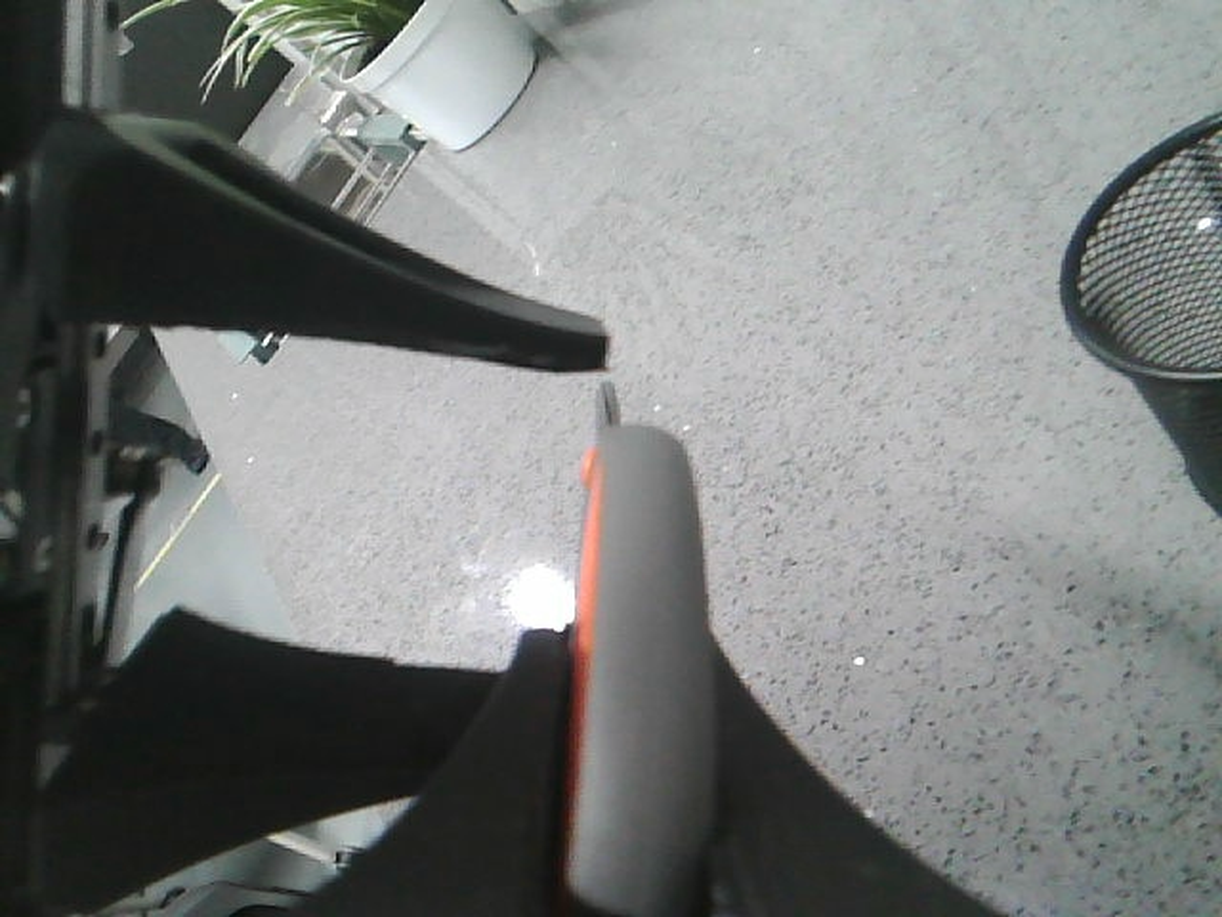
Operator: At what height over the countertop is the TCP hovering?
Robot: approximately 22.0 centimeters
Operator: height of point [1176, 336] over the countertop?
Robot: approximately 3.3 centimeters
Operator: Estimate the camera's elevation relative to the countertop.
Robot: approximately 30.2 centimeters
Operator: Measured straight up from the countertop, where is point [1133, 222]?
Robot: approximately 8.5 centimeters
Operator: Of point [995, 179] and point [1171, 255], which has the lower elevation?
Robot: point [995, 179]
